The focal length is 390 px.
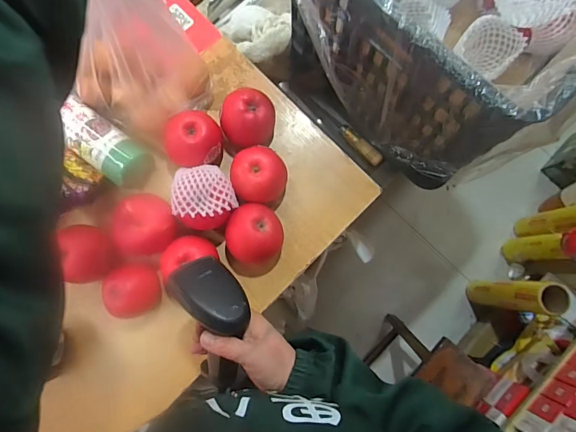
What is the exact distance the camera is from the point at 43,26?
0.269 metres

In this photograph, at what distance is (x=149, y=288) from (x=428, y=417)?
36.6 cm

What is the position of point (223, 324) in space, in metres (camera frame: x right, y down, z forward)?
(-0.066, 0.111, 0.394)

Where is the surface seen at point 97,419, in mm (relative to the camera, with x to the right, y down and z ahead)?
(-264, 282, 532)

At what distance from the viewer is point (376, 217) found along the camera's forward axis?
1.449m

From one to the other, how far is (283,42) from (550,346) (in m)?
1.168

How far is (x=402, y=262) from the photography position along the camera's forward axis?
144.4cm

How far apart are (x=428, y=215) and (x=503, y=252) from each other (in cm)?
29.4

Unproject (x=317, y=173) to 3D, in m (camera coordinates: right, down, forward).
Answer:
(0.045, -0.065, 0.591)

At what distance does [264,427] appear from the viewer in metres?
0.302

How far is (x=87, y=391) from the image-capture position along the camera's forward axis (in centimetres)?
54.0

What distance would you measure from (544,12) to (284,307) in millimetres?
692

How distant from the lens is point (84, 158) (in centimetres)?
53.7

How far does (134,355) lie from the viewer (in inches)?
21.68

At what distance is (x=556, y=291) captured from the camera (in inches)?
42.12

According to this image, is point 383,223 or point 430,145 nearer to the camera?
point 430,145

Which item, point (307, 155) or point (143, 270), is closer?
point (143, 270)

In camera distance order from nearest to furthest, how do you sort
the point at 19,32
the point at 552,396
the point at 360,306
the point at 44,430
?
1. the point at 19,32
2. the point at 44,430
3. the point at 552,396
4. the point at 360,306

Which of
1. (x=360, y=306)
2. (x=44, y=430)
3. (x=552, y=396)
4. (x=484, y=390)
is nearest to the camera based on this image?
(x=44, y=430)

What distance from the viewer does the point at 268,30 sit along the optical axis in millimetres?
675

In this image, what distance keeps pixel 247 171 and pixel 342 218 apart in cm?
16.2

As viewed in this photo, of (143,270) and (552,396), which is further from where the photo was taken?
(552,396)

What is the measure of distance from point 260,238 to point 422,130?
0.290 m
